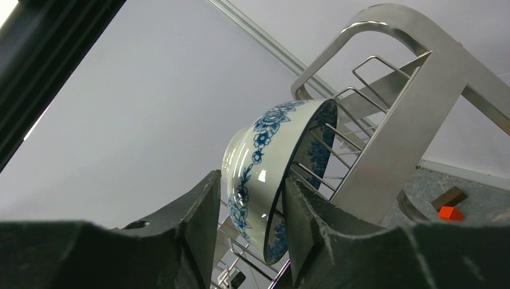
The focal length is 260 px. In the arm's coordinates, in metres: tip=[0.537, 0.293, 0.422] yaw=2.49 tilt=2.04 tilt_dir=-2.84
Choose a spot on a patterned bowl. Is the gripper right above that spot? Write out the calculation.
Patterned bowl: pixel (273, 144)
Where the gripper would land: (250, 174)
Offset right in the picture ≈ 0.022 m
Offset up in the picture ≈ -0.009 m (measured in the arm's xy plane; from this camera angle, the point appears above the landing spot)
Picture right, in the arm's axes = (cos(yaw), sin(yaw)) = (cos(2.49), sin(2.49)) = (-0.795, 0.606)
Picture up, in the arm's axes = (-sin(yaw), cos(yaw)) = (-0.606, -0.795)
Move = offset right × picture right + offset up × picture up = 0.022 × (-0.795, 0.606) + (-0.009) × (-0.606, -0.795) = (-0.012, 0.020) m
Goal = tip + move = (0.537, 0.293) + (-0.012, 0.020) = (0.525, 0.313) m
Length of the move = √((-0.012)² + 0.020²) = 0.023 m
Lined up (within 0.02 m)? 0.023 ≥ 0.02, so no
